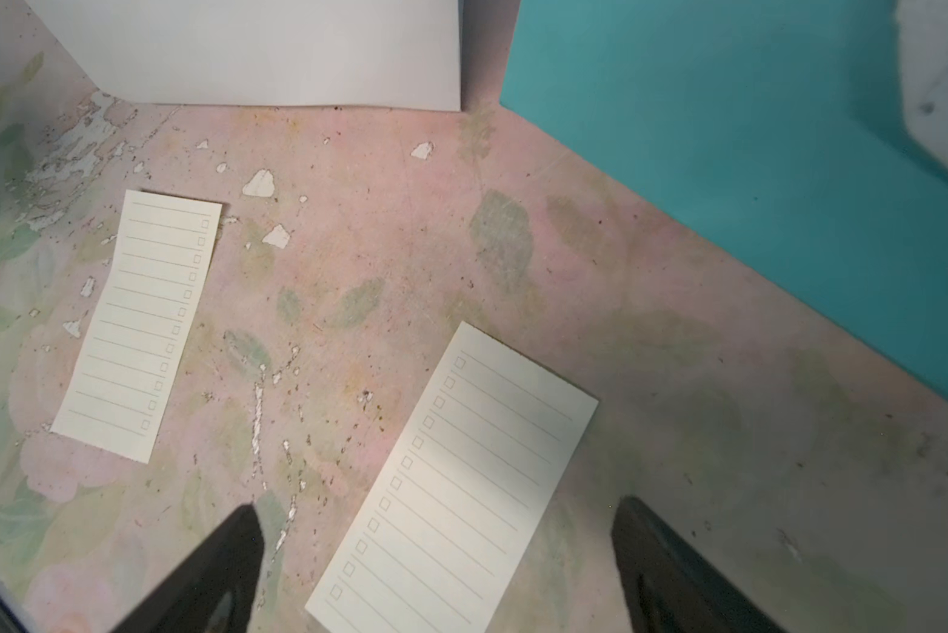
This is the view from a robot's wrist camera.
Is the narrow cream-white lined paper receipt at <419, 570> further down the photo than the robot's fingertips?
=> Yes
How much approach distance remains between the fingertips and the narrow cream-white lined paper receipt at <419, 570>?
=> Approximately 47 mm
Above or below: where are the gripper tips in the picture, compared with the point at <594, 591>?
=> Above
